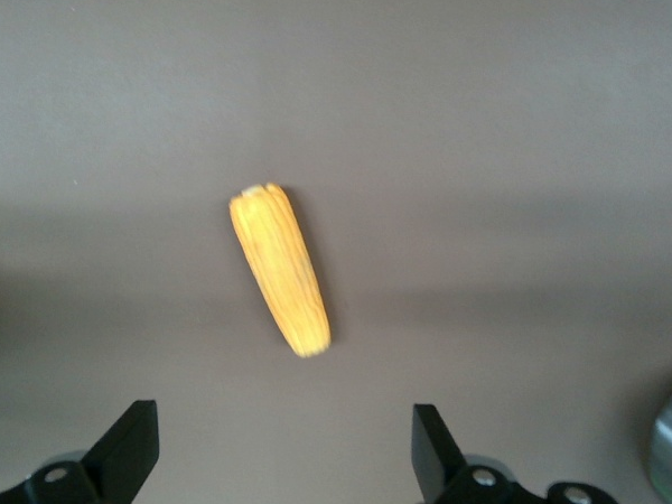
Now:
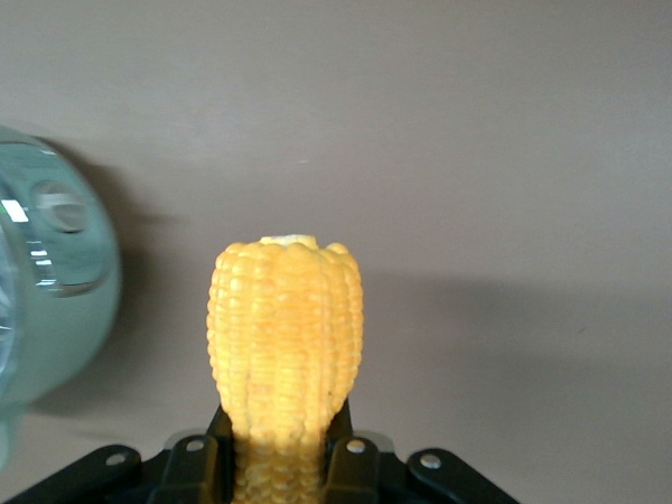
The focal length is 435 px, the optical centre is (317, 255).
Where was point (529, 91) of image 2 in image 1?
[255, 94]
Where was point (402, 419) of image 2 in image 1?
[213, 396]
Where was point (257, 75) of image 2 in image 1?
[16, 110]
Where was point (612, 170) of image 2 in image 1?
[344, 159]
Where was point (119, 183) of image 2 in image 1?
out of view
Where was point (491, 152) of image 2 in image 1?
[234, 156]
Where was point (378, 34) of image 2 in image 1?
[110, 57]
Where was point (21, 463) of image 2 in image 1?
out of view
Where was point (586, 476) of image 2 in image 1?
[376, 427]
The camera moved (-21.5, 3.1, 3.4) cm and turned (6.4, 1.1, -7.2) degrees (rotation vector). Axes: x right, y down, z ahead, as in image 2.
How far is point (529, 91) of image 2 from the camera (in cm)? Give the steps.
Match in image 1: (255, 94)
Lens distortion: small
Without the rotation = (255, 94) rotated by (-6.4, -1.1, 7.2) degrees = (266, 140)
Disparity in x = 266 - 529 = -263 px
Pixels from centre = 266 - 317 = -51 px
Depth = (focal length * move right - pixels from centre * move ahead) / disparity = (435 * (-21.5) - (-51) * 3.4) / (-263) = (-9352.5 - (-173.4)) / (-263) = -9179.1 / (-263) = 34.9 cm
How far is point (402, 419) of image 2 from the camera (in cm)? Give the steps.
Match in image 1: (213, 396)
Lens distortion: small
Without the rotation = (213, 396) rotated by (-6.4, -1.1, 7.2) degrees = (179, 437)
Disparity in x = 179 - 402 = -223 px
Pixels from centre = 179 - 317 = -138 px
Depth = (focal length * move right - pixels from centre * move ahead) / disparity = (435 * (-21.5) - (-138) * 3.4) / (-223) = (-9352.5 - (-469.2)) / (-223) = -8883.3 / (-223) = 39.8 cm
